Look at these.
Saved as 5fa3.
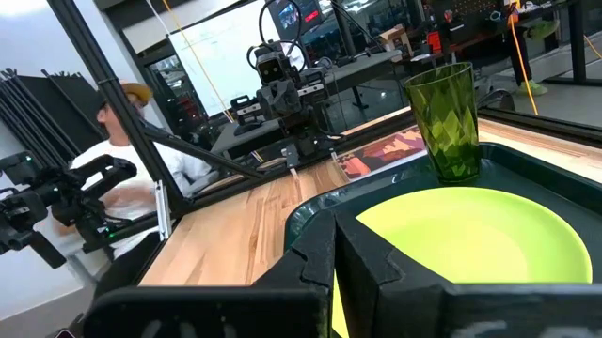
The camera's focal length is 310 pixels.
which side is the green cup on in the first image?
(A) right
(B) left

A

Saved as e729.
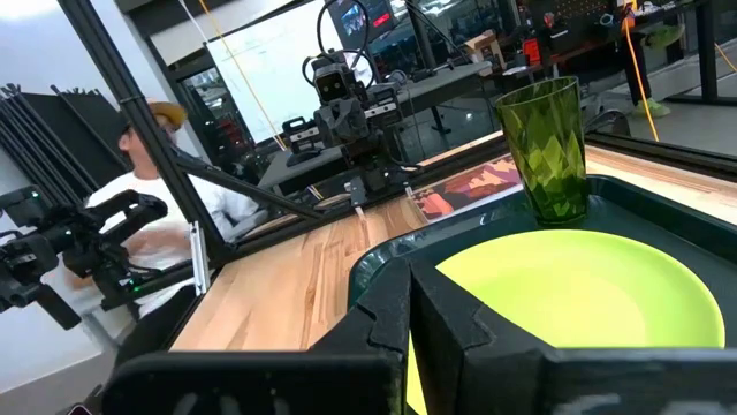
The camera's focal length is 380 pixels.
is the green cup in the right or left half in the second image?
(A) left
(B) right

B

